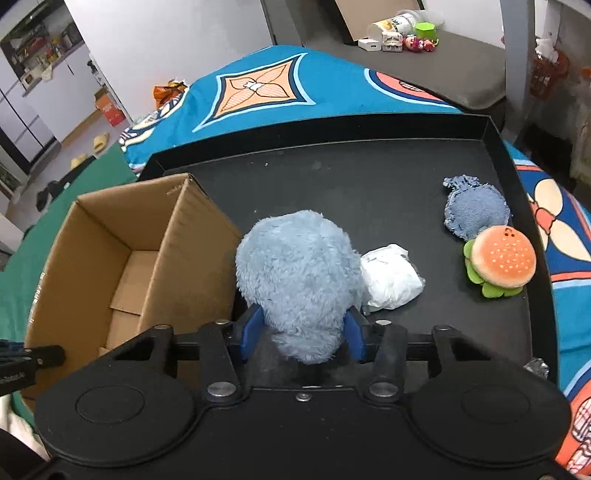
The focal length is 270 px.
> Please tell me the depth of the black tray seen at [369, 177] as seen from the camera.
Maybe 0.231 m.
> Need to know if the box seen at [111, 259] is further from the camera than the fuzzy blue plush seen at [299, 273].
Yes.
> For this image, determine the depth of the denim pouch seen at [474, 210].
0.177 m.
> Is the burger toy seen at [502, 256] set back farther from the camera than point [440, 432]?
Yes.
